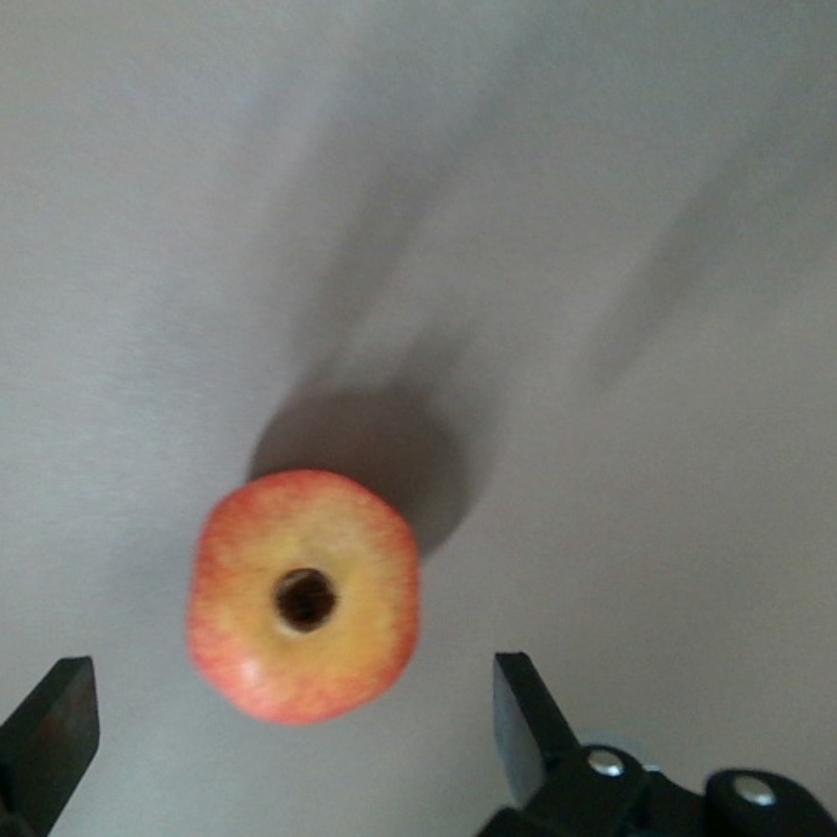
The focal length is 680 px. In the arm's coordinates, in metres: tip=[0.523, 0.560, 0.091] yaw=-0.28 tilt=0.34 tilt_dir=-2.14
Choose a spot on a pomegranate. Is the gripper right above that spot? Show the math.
Pomegranate: pixel (302, 592)
Where the gripper would land: (311, 589)
Gap right in the picture ≈ -0.002 m
Gap up in the picture ≈ -0.001 m
Picture right, in the arm's axes = (cos(yaw), sin(yaw)) = (cos(-0.28), sin(-0.28)) = (0.961, -0.276)
Picture up, in the arm's axes = (-sin(yaw), cos(yaw)) = (0.276, 0.961)
Move = gap right * picture right + gap up * picture up = -0.002 * (0.961, -0.276) + (-0.001) * (0.276, 0.961) = (-0.002, 0.000) m
Goal = tip + move = (0.523, 0.560) + (-0.002, 0.000) = (0.521, 0.560) m
Distance to move = sqrt((-0.002)^2 + 0.000^2) = 0.002 m
Lined up (within 0.02 m)? 0.002 < 0.02, so yes
